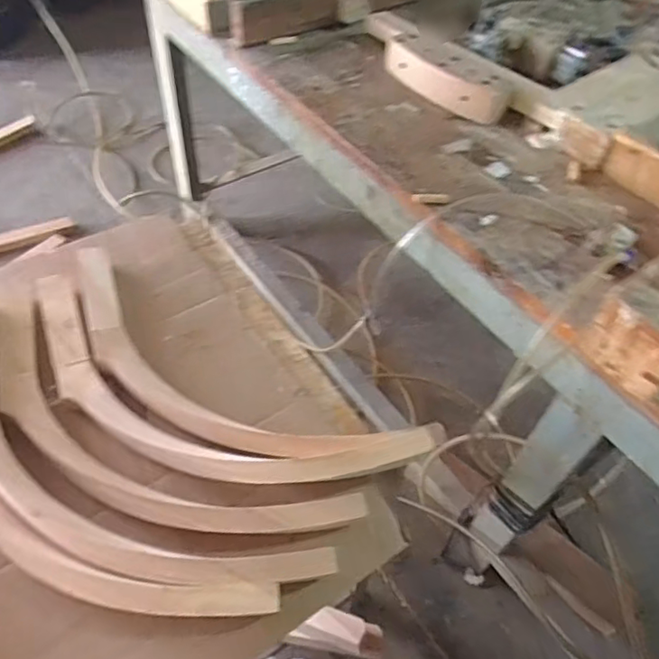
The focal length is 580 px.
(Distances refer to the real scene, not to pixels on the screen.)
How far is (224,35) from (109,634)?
115.9 centimetres

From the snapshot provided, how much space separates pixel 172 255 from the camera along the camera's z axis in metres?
1.012

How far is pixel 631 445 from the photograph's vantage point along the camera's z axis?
2.445 ft

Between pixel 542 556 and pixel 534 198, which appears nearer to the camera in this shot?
pixel 534 198

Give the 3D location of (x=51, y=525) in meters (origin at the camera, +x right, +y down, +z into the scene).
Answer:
(-0.315, 0.223, 0.657)

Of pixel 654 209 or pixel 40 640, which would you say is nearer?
pixel 40 640

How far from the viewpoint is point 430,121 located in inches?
41.31

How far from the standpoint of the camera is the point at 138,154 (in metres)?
2.345

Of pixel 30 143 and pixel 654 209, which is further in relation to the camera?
pixel 30 143

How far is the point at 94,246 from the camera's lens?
39.45 inches

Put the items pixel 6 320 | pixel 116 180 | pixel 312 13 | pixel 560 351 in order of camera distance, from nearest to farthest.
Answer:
pixel 560 351
pixel 6 320
pixel 312 13
pixel 116 180

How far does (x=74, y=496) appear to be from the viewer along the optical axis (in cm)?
70.9

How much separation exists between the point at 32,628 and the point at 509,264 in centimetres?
75.1

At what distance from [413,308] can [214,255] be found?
34.92 inches

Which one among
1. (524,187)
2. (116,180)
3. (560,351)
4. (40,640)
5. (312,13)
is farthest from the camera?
(116,180)

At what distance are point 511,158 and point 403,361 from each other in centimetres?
89.0

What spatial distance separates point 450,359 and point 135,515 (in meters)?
1.189

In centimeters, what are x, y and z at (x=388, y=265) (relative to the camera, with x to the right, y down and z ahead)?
(18.2, -19.6, 178.7)

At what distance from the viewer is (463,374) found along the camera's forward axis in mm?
1702

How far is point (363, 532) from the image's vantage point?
73.0 centimetres

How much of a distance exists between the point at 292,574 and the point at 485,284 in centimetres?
48.9

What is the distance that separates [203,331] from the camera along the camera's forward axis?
910 millimetres

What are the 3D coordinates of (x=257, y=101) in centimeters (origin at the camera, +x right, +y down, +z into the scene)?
(-15.5, -49.3, 125.4)
